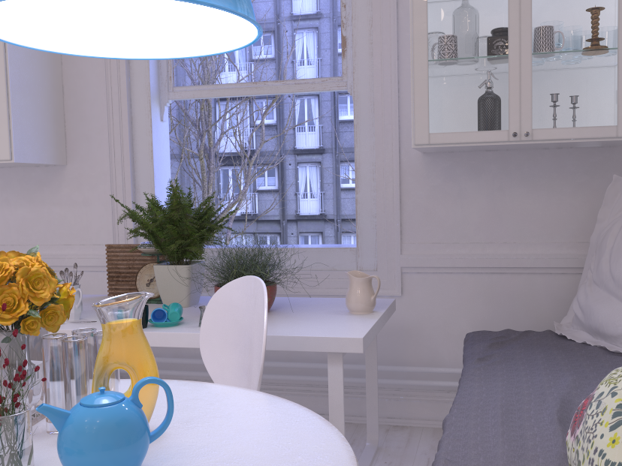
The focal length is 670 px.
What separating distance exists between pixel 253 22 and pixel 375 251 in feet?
6.19

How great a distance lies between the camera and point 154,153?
336 cm

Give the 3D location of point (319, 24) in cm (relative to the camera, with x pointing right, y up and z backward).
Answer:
(4, 100, -320)

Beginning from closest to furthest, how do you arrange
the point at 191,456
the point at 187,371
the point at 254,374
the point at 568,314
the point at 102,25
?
1. the point at 191,456
2. the point at 102,25
3. the point at 254,374
4. the point at 568,314
5. the point at 187,371

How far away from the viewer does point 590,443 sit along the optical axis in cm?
110

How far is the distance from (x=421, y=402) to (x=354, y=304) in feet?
2.85

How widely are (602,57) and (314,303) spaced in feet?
4.71

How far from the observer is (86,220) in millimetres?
3436

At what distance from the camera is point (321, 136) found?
6509 millimetres

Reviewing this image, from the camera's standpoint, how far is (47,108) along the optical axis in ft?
10.8

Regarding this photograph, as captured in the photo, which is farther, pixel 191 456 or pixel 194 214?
pixel 194 214

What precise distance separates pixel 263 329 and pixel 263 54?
1.93 metres

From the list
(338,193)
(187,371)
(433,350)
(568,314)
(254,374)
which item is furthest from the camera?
(338,193)

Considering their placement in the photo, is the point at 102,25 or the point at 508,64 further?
the point at 508,64

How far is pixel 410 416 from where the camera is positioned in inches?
119

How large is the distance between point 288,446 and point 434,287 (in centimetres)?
193

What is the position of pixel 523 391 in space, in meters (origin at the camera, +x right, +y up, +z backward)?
(0.62, -0.46, -1.90)

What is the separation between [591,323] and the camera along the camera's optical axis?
7.91 ft

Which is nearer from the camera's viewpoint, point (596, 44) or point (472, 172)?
point (596, 44)

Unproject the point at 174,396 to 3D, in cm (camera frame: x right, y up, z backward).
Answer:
(-30, -36, -149)

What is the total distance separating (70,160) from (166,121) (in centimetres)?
52

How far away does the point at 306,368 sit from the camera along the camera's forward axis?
3.18m

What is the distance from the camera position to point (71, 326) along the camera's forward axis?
2.39 m
